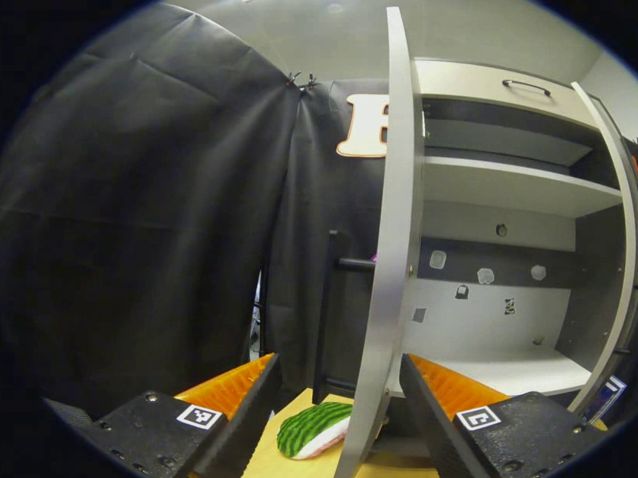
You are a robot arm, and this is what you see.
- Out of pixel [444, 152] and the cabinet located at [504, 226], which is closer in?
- The cabinet located at [504, 226], by the look of it.
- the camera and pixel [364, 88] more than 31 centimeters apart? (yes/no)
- yes
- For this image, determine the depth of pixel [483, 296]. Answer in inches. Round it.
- It's 20 inches away.
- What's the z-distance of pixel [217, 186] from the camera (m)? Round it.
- Approximately 0.51 meters.
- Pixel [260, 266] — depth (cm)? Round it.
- That's 65 centimeters.
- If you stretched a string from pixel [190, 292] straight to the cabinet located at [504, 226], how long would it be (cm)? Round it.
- approx 77 centimeters
